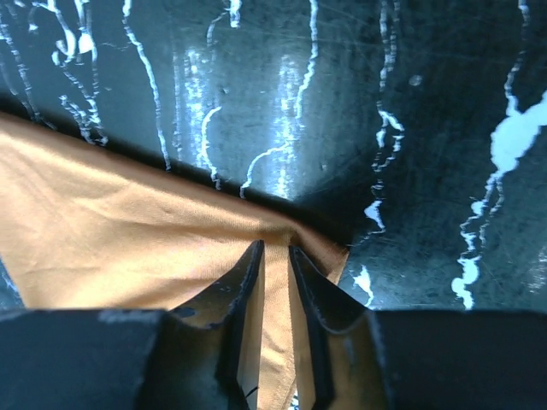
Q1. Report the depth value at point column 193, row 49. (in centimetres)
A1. 12.9 centimetres

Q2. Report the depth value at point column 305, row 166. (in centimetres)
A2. 13.3 centimetres

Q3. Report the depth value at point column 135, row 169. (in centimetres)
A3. 16.8 centimetres

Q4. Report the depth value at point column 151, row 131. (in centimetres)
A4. 15.7 centimetres

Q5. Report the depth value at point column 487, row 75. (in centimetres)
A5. 9.5 centimetres

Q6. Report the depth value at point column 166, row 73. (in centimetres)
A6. 14.0 centimetres

